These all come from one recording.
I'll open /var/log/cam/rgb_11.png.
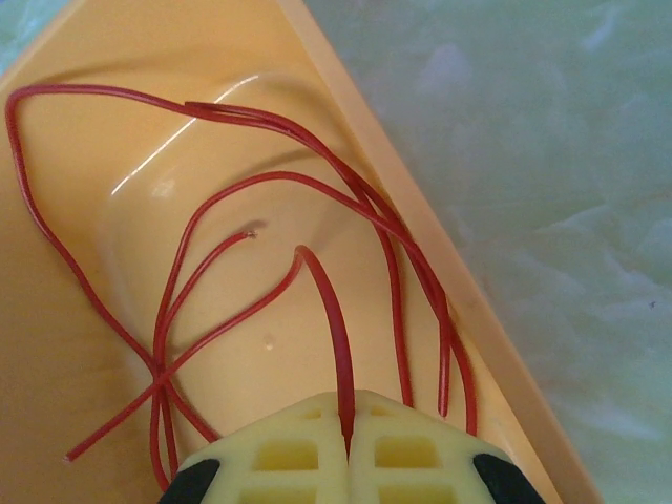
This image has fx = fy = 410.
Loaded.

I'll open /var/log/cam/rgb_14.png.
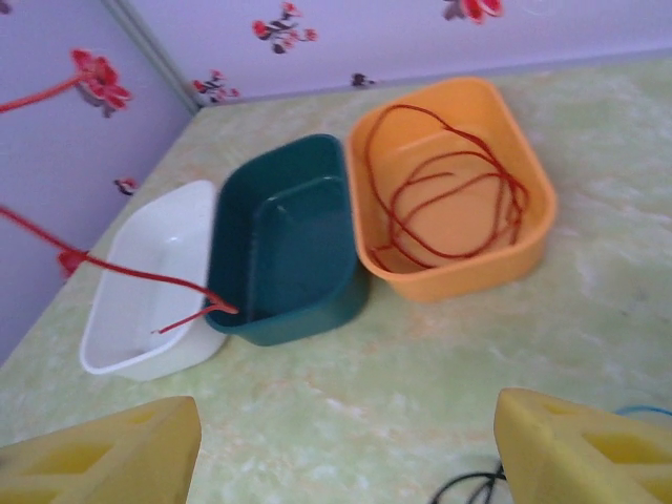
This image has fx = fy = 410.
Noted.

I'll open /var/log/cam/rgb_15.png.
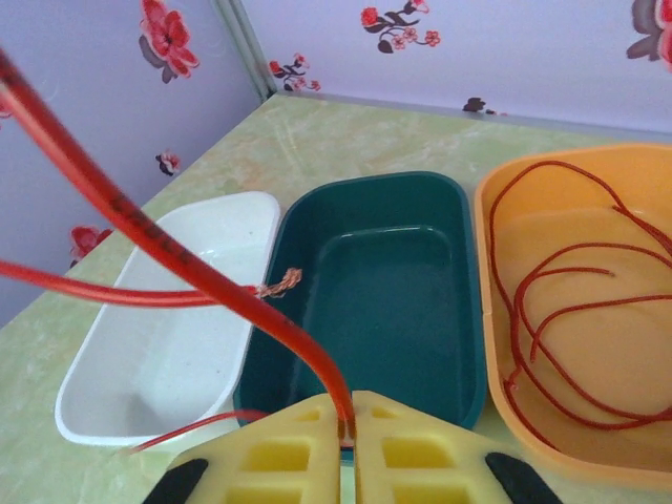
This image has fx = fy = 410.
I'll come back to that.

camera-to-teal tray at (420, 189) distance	15 inches
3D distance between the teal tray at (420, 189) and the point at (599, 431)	9 inches
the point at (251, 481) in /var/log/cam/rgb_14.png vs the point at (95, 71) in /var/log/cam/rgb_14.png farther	The point at (95, 71) in /var/log/cam/rgb_14.png
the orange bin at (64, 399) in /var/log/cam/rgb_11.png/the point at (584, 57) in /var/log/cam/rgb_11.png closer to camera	The point at (584, 57) in /var/log/cam/rgb_11.png
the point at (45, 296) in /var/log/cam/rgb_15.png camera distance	20 inches
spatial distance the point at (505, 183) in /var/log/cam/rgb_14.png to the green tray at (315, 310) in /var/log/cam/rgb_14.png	9 inches
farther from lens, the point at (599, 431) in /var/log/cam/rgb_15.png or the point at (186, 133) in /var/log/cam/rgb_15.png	The point at (186, 133) in /var/log/cam/rgb_15.png
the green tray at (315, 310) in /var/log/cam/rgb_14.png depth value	14 inches
